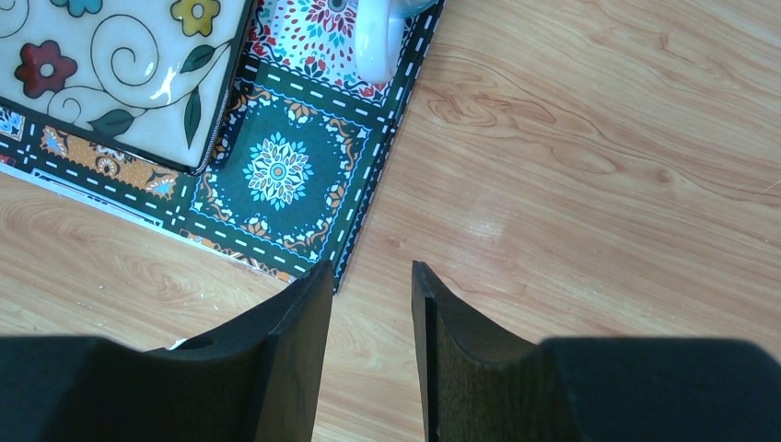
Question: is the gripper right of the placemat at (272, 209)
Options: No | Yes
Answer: Yes

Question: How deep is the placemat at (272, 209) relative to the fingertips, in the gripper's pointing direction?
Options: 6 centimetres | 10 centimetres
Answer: 10 centimetres

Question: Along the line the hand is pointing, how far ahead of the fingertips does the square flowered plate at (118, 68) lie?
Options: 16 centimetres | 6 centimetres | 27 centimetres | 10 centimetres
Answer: 16 centimetres

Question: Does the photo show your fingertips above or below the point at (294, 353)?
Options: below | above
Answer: above

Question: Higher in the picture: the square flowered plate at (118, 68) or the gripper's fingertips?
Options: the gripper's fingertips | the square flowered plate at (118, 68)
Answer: the square flowered plate at (118, 68)

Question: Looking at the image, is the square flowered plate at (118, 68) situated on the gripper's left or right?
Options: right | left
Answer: left

